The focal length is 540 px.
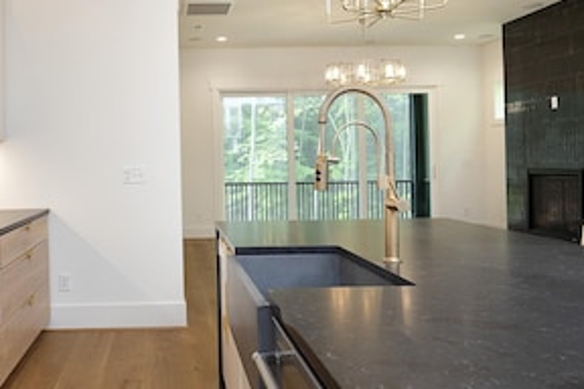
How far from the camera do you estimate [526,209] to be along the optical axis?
7859 millimetres

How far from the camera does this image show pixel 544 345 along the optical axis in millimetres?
1027

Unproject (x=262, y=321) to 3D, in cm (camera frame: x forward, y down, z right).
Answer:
(131, 29, -8)

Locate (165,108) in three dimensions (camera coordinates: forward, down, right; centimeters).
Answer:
(360, -59, -88)

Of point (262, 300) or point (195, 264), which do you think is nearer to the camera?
point (262, 300)

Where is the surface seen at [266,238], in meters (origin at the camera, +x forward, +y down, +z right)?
(2.18, 0.16, -0.12)

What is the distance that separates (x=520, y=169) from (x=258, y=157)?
3.37 meters

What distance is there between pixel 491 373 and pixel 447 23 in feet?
24.1

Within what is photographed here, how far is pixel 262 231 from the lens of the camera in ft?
7.76

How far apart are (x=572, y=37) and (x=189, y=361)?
19.2 ft

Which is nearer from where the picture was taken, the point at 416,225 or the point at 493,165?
the point at 416,225

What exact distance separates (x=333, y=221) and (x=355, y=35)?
5.90 m

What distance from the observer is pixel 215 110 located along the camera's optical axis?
26.3 ft

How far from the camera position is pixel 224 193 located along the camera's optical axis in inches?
321

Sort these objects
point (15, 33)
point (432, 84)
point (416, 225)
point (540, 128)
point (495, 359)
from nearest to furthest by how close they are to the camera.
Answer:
point (495, 359) < point (416, 225) < point (15, 33) < point (540, 128) < point (432, 84)

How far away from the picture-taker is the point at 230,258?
2051 mm

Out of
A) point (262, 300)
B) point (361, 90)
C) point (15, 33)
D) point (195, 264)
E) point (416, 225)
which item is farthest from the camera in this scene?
point (195, 264)

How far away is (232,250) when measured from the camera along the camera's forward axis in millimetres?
2046

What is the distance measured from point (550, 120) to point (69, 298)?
19.7 ft

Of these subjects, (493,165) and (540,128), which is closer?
(540,128)

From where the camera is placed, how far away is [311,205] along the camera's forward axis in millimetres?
8651

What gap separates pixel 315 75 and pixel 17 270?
253 inches

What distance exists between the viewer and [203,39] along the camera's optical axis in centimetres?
734
